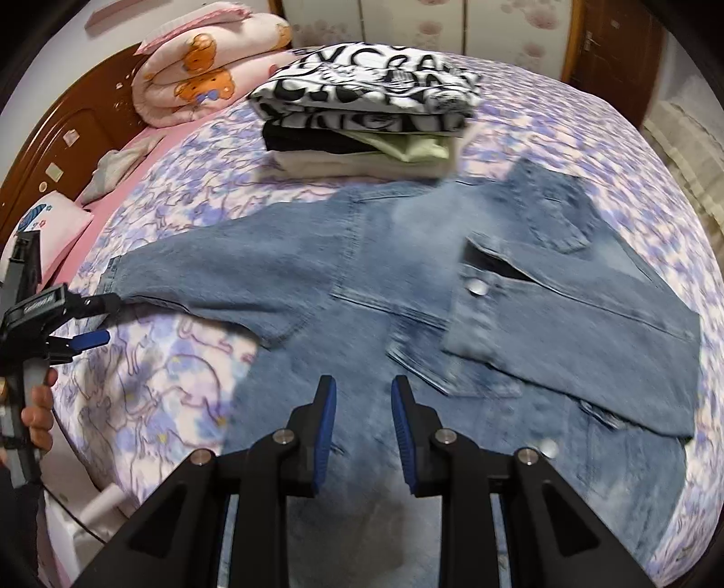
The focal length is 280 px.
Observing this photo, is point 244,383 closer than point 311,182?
Yes

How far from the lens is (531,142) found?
0.39 m

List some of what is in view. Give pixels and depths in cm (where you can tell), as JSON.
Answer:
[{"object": "door", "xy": [610, 50]}, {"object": "blue denim jacket", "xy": [407, 281], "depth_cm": 26.8}, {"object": "purple flower sheet", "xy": [172, 371], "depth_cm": 25.0}, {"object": "rolled pink quilt", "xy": [204, 77]}, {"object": "wooden headboard", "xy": [59, 145]}]

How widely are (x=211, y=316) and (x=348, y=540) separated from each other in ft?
0.83

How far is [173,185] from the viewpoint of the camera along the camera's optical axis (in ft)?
1.38

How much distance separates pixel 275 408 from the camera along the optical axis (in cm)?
22.2

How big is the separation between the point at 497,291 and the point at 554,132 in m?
0.51

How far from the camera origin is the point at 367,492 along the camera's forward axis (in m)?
0.18

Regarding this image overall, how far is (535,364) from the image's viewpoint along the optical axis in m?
0.22

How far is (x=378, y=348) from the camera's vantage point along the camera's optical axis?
23.9 centimetres

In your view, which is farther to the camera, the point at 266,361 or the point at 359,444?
the point at 266,361

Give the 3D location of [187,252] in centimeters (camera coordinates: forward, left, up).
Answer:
(31.0, 23.3, 7.8)

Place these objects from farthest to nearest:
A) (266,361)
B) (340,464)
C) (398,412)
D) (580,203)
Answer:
(580,203)
(266,361)
(340,464)
(398,412)

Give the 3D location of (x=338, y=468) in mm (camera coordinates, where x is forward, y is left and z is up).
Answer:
(193, 19, -123)

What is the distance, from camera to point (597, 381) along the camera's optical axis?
0.667 feet

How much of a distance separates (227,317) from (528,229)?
0.36m

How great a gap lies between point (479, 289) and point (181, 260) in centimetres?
36.1

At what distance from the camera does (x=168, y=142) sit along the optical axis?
624mm
